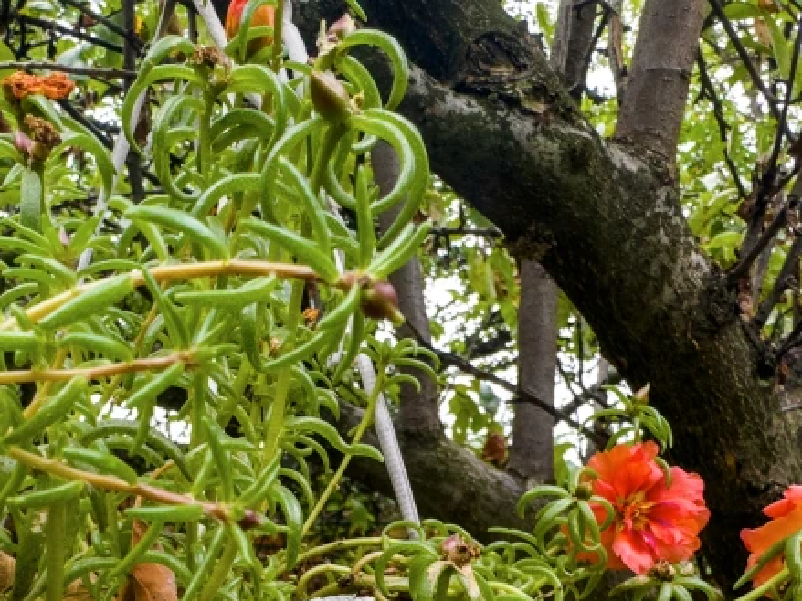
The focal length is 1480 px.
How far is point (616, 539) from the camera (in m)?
0.46
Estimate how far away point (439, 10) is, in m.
0.63
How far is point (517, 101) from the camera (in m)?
0.63
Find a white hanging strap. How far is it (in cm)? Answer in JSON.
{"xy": [388, 442], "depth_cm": 42.9}
